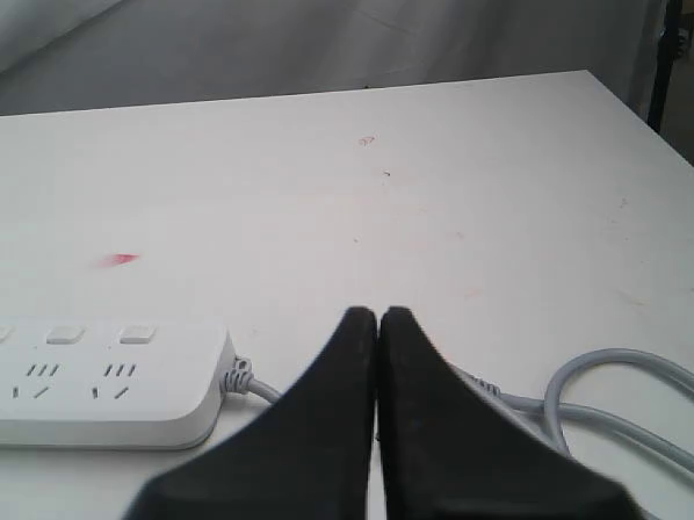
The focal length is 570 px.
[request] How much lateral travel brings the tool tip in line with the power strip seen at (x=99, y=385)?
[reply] 5.5 inches left.
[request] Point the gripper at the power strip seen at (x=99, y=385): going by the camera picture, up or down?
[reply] Down.
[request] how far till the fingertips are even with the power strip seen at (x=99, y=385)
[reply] 5.9 inches.
